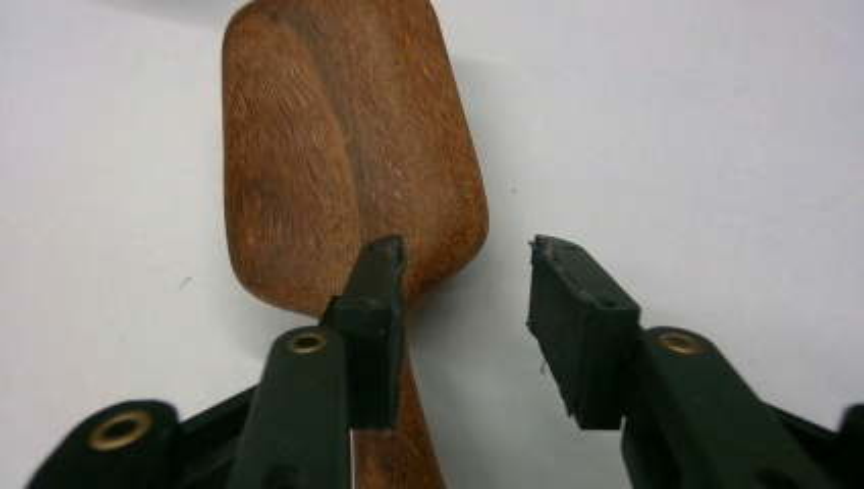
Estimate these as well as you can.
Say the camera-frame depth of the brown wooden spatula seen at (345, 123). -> about 5.5 inches
